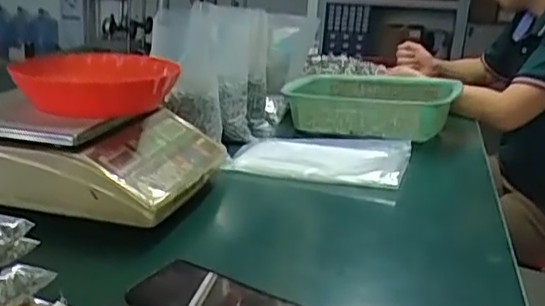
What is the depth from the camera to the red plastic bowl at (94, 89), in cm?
80.0
